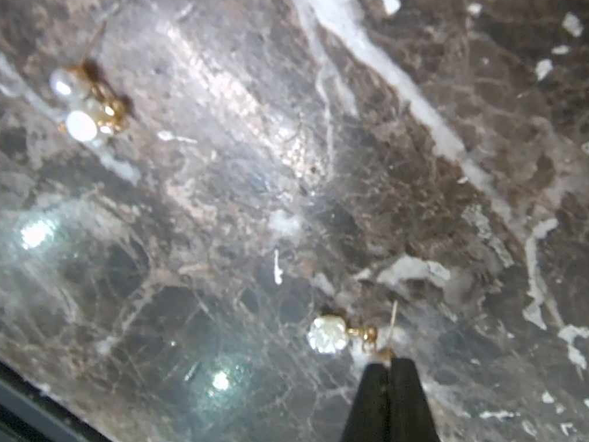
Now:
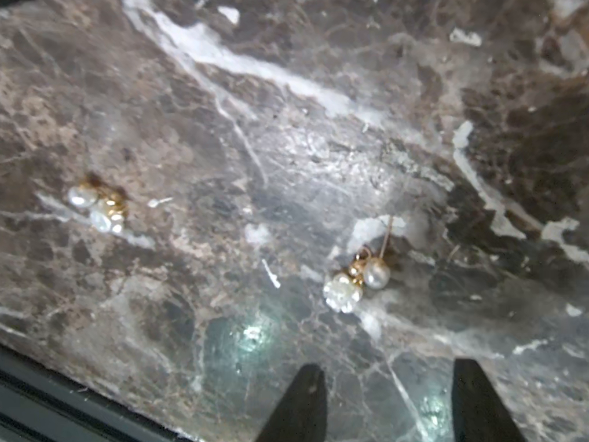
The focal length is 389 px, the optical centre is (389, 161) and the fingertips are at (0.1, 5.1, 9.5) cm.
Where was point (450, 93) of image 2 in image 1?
[555, 190]
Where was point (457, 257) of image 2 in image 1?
[479, 324]
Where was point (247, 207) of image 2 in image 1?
[290, 193]
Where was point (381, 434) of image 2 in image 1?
out of view
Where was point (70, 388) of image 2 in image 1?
out of view
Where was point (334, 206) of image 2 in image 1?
[389, 233]
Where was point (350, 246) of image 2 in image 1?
[383, 276]
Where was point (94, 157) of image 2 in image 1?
[108, 46]
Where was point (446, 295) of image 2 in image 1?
[450, 351]
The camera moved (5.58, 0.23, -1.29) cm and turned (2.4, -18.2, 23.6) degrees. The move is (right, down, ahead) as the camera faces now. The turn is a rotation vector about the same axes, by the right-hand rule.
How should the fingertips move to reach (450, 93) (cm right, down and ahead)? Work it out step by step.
Match in image 1: (555, 190)
Lens distortion: small
Corrected for the turn = (555, 190) rotated by (-2.4, 18.2, -23.6) degrees = (728, 101)
Disparity in x = 728 - 450 = 278 px
Pixels from centre = 728 - 389 = 339 px
Depth = (focal length * move right - pixels from centre * move ahead) / disparity = (389 * 5.58 - 339 * (-1.29)) / 278 = (2170.62 - (-437.31)) / 278 = 2607.93 / 278 = 9.4 cm
Right of the camera = (x - centre x) * depth / focal length = (450 - 389) * 9.4 / 389 = 1.5 cm
Down from the camera = (y - centre y) * depth / focal length = (93 - 161) * 9.4 / 389 = -1.6 cm
From the fingertips = (right, down, depth) - fingertips = (1.5, -1.6, 9.4) - (0.1, 5.1, 9.5) = (1.4, -6.7, -0.1) cm
Would the fingertips close on that exact spot? no
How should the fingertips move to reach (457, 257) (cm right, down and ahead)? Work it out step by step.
Match in image 1: (479, 324)
Lens distortion: small
Corrected for the turn = (479, 324) rotated by (-2.4, 18.2, -23.6) degrees = (702, 285)
Disparity in x = 702 - 457 = 245 px
Pixels from centre = 702 - 389 = 313 px
Depth = (focal length * move right - pixels from centre * move ahead) / disparity = (389 * 5.58 - 313 * (-1.29)) / 245 = (2170.62 - (-403.77)) / 245 = 2574.39 / 245 = 10.5 cm
Right of the camera ~ 1.8 cm
Down from the camera ~ 2.4 cm
From the fingertips = (right, down, depth) - fingertips = (1.8, 2.4, 10.5) - (0.1, 5.1, 9.5) = (1.7, -2.7, 1.0) cm
Would the fingertips close on that exact spot? no
